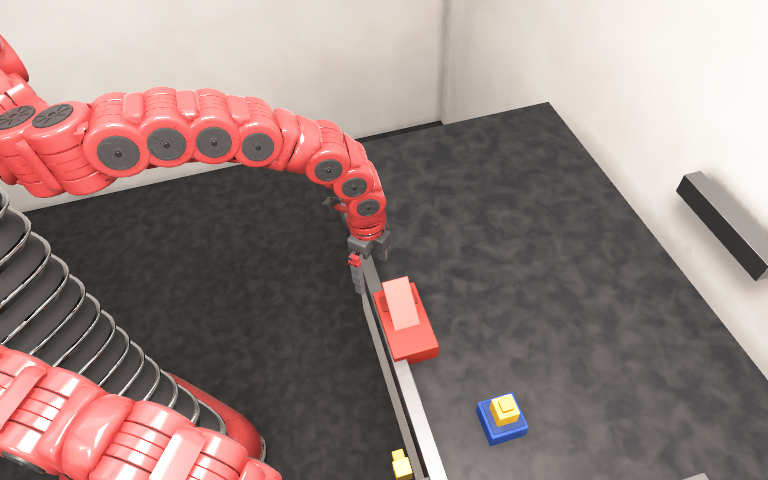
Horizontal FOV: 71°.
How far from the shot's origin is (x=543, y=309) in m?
1.150

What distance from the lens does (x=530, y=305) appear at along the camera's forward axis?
115.8 centimetres

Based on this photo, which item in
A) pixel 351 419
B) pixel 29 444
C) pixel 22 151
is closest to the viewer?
pixel 29 444

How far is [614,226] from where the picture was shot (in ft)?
4.212

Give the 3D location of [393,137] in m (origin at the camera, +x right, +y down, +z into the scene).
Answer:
(0.027, -0.288, 1.518)

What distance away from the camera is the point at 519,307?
115.6cm

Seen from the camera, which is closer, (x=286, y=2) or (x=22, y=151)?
(x=22, y=151)

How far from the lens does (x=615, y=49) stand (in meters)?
1.346

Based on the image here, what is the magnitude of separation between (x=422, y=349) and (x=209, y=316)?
138.7 cm

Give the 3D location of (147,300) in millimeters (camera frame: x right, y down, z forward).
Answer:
(-987, 252, 2256)

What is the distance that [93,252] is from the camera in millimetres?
2431

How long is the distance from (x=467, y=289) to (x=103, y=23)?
1.795 metres

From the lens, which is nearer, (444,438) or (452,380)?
(444,438)

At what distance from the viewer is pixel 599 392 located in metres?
1.031

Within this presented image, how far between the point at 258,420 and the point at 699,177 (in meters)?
1.558

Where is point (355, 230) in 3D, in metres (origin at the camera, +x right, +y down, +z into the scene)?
(-0.050, -0.017, 0.939)

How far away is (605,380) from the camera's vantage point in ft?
3.430

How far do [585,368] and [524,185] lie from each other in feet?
1.659

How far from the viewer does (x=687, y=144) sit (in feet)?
3.891

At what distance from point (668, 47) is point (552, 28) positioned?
0.496 m

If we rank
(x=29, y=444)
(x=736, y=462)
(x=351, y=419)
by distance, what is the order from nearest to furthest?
(x=29, y=444), (x=736, y=462), (x=351, y=419)

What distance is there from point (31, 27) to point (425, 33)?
1.582 metres

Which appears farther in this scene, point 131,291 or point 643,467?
point 131,291
